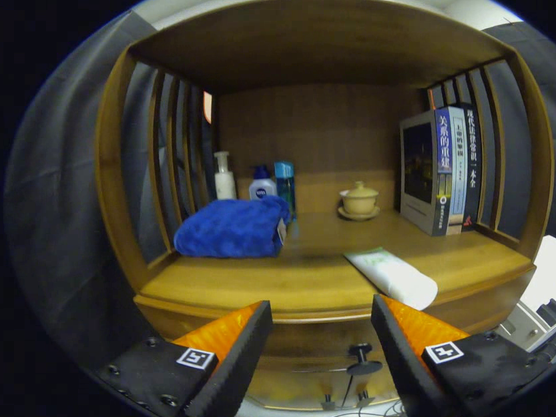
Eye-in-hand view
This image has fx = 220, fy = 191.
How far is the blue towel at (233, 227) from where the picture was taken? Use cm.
approx. 31.7 cm

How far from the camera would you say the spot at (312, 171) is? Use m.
approx. 0.514 m

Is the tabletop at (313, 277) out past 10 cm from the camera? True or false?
true

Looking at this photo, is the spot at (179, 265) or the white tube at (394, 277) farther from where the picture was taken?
the spot at (179, 265)

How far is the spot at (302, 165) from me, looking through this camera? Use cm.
approx. 51.3 cm

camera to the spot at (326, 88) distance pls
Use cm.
approx. 45.0 cm

